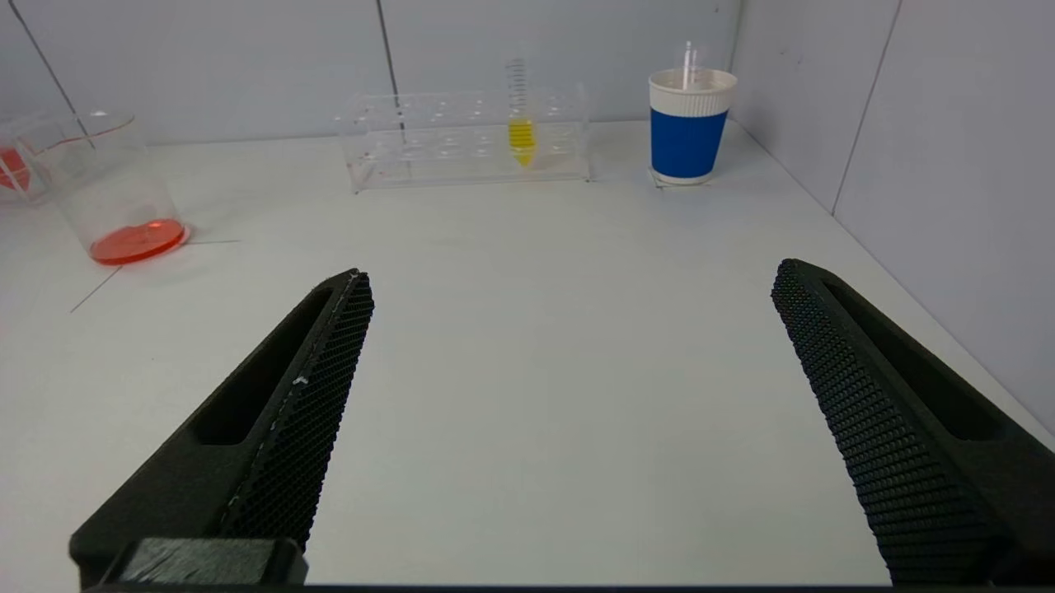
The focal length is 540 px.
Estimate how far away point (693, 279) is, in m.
0.387
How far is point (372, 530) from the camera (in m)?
0.240
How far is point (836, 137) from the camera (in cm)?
44.3
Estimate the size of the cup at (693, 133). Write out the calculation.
True size ≈ 10.6 cm
Opposite edges: (693, 70), (693, 184)
Size in the image = 184 - 70 = 114 px
